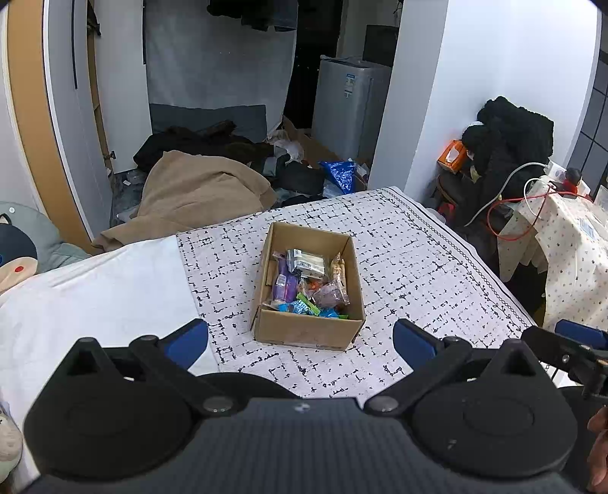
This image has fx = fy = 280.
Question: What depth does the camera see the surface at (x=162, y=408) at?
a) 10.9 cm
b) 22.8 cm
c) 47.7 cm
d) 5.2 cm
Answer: d) 5.2 cm

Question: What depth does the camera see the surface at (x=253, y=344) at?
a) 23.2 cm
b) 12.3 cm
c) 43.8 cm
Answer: c) 43.8 cm

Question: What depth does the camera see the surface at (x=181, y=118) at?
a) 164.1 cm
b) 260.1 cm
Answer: a) 164.1 cm

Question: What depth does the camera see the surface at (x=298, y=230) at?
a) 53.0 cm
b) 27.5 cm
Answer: a) 53.0 cm

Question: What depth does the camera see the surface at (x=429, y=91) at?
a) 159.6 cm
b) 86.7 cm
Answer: b) 86.7 cm

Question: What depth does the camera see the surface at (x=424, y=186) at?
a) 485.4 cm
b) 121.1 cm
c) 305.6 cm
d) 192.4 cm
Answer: b) 121.1 cm

